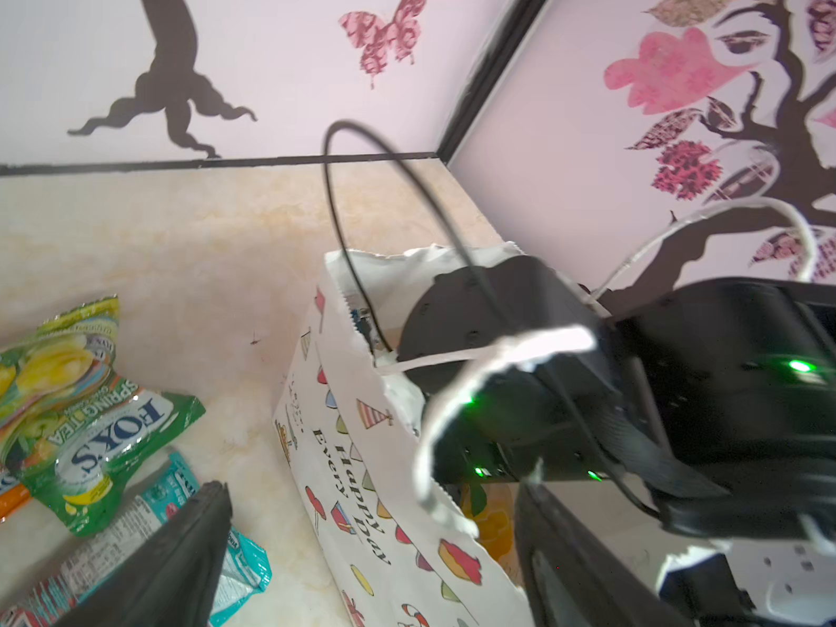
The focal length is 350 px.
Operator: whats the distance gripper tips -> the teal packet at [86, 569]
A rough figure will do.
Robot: 29 cm
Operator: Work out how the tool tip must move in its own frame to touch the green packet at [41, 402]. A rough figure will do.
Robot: left 25 cm, down 10 cm, forward 15 cm
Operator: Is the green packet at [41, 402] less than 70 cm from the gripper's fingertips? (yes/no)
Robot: yes
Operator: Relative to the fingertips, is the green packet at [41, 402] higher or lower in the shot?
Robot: higher
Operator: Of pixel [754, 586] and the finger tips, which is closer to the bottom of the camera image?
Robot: pixel [754, 586]
